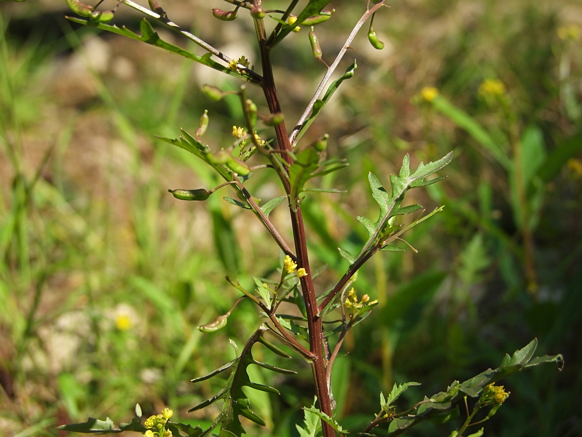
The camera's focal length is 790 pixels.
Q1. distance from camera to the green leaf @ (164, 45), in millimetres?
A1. 180 millimetres.

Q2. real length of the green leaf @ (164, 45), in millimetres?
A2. 46 millimetres.

